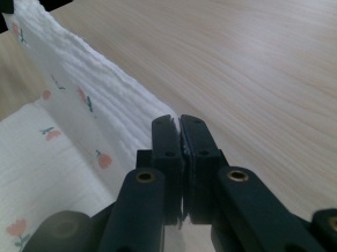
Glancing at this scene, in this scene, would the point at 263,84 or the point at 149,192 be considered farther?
the point at 263,84

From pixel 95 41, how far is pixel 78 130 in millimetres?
194

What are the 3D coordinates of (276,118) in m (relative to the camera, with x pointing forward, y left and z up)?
(0.257, -0.107, 0.008)

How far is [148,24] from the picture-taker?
1.361 ft

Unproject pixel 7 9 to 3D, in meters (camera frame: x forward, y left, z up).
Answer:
(0.235, 0.159, 0.115)

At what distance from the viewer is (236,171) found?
0.240 feet

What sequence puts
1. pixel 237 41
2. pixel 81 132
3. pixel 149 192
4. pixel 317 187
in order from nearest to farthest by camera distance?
pixel 149 192
pixel 317 187
pixel 81 132
pixel 237 41

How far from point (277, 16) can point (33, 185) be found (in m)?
0.393

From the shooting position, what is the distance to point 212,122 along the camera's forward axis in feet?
0.867

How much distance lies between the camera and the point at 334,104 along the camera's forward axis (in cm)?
25.9

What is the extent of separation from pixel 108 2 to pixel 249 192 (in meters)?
0.528

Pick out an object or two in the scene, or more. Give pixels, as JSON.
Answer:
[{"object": "raised cloth", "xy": [82, 91]}]

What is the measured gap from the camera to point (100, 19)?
456 millimetres

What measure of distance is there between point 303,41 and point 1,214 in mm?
395

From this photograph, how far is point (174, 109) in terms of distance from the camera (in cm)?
28.3

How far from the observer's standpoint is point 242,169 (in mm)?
74

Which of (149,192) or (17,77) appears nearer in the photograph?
(149,192)

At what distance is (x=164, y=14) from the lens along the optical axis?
0.431m
